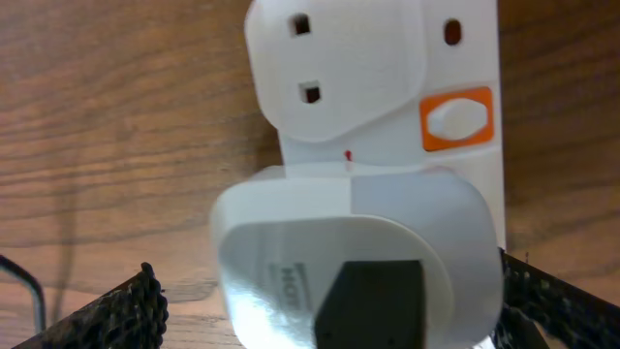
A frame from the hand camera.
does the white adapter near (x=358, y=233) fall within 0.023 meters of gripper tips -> No
